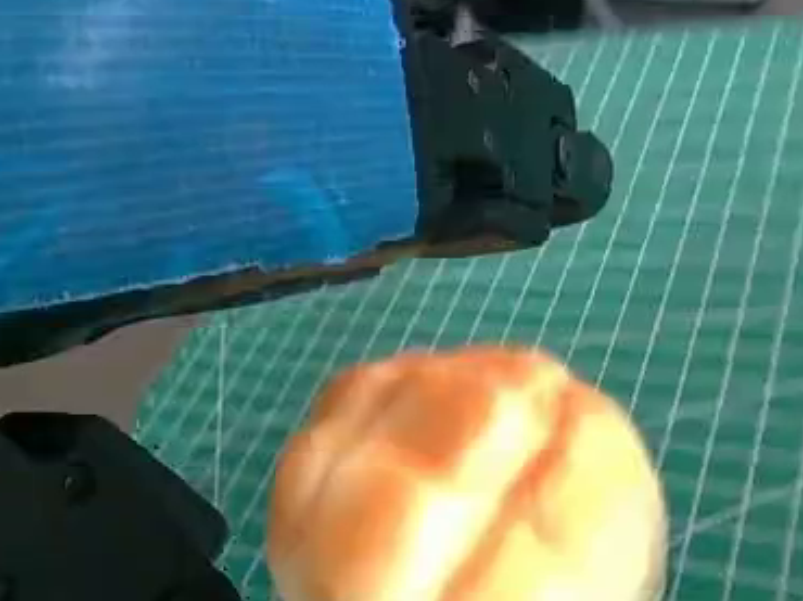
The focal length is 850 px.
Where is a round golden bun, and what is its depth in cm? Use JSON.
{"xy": [467, 523], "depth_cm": 14.6}
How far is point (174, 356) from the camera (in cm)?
27.3
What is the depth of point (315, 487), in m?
0.160
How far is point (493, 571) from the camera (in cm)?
14.4
